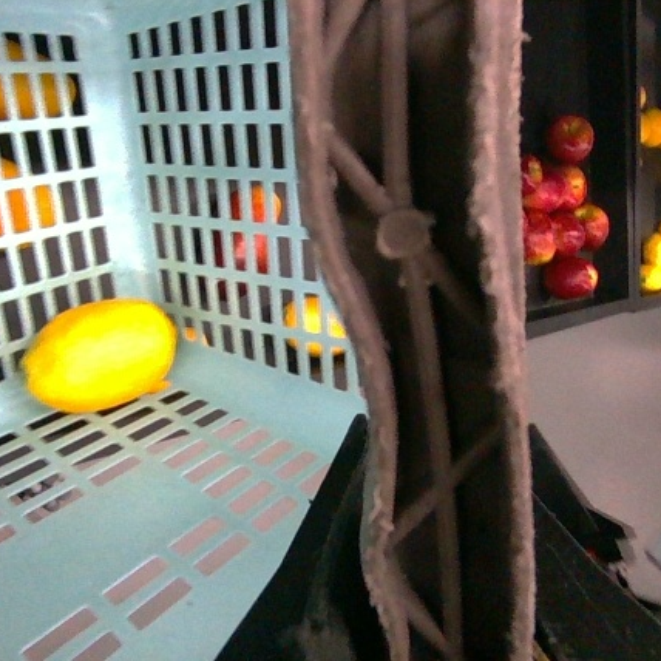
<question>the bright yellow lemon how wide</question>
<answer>The bright yellow lemon is roughly 2.1 in across.</answer>
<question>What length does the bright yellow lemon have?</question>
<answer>The length of the bright yellow lemon is about 3.0 in.</answer>
